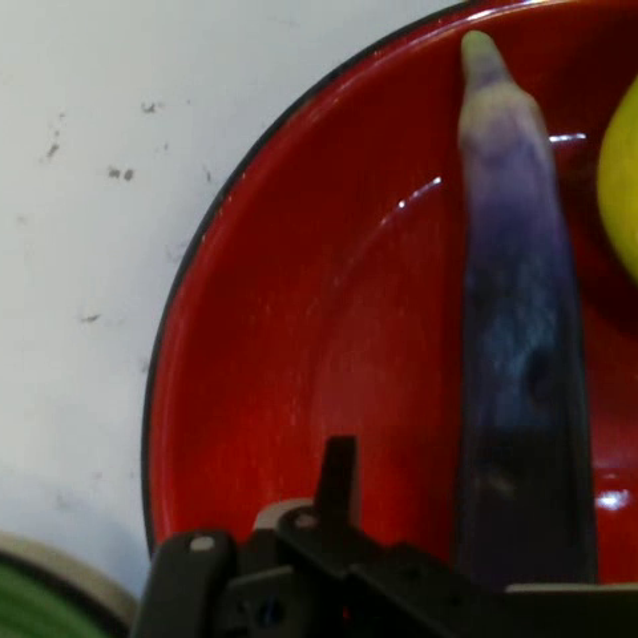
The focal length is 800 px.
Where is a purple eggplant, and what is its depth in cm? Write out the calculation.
Location: (519, 400)
Endpoints: (463, 310), (579, 305)
Size in pixels = √((579 - 463)² + (310 - 305)²) = 116 px
Real size ≈ 3.0 cm
Depth = focal length · real size / size in pixels = 800 · 3.0 / 116 = 20.7 cm
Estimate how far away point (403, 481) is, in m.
0.237
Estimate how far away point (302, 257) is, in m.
0.249
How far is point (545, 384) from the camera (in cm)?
20.1
